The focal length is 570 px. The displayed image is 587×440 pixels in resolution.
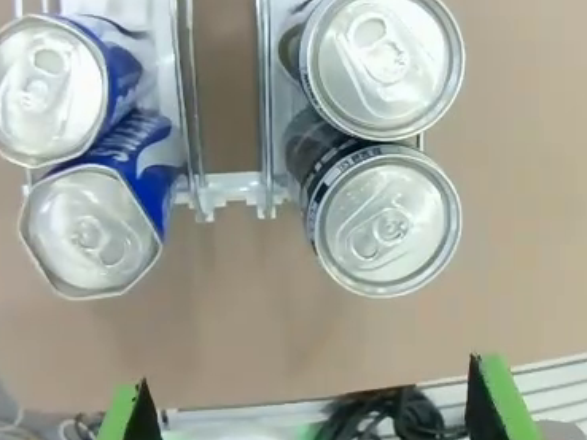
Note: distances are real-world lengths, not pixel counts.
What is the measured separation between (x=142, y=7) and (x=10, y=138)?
14.9 centimetres

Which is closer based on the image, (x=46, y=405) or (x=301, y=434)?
(x=46, y=405)

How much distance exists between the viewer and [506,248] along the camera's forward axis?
14.65 inches

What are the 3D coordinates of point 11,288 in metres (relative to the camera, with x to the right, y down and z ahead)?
(-0.185, 0.045, 0.346)

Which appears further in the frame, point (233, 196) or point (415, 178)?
point (233, 196)

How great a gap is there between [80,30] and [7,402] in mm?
1516

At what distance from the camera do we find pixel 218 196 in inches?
13.18

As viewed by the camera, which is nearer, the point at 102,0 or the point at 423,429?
the point at 102,0

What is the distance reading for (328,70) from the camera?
182 mm

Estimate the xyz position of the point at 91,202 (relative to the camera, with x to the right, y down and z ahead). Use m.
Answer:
(-0.071, -0.006, 0.193)

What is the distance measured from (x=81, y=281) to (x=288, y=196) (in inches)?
6.19

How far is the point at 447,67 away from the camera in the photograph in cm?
18.3

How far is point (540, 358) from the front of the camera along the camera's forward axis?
40.5 cm

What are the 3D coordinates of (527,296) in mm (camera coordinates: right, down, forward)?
(167, 55, 386)

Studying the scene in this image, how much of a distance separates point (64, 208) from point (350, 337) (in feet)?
0.78

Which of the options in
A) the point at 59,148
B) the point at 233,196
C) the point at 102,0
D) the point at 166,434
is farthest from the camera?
the point at 166,434

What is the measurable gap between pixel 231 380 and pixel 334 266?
20.9 cm

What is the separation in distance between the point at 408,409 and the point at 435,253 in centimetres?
39.2

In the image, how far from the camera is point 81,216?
0.634 feet

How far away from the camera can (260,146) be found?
0.33 meters

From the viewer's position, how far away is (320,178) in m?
0.21

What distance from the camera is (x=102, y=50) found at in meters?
0.18

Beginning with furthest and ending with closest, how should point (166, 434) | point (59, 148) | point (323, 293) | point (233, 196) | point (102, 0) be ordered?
point (166, 434) > point (323, 293) > point (233, 196) > point (102, 0) > point (59, 148)
